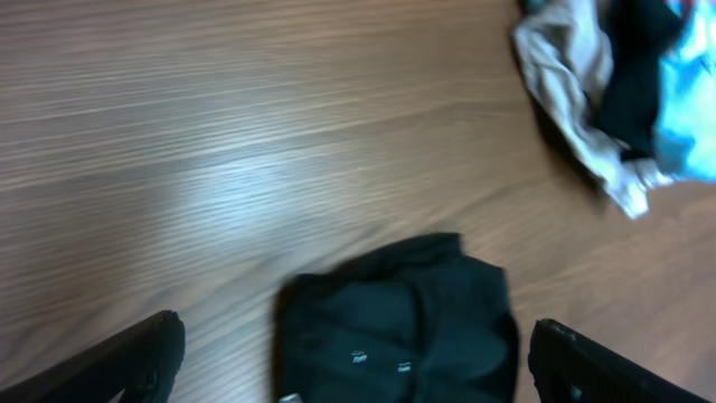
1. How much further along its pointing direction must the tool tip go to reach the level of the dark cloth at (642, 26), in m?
Approximately 0.321 m.
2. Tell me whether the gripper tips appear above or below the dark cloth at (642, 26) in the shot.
The gripper tips appear below the dark cloth at (642, 26) in the shot.
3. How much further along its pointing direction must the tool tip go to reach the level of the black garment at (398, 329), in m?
Approximately 0.130 m.
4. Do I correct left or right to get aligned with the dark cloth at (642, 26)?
The dark cloth at (642, 26)? right.
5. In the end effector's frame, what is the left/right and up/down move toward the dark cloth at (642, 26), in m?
You'd move 0.277 m right and 0.072 m up.
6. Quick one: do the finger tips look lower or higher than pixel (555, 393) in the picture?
In the picture, the finger tips appear higher than pixel (555, 393).
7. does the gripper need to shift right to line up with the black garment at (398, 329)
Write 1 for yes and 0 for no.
1
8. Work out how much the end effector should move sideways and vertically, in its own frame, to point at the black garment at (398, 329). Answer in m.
Move 0.030 m right and 0.131 m down.
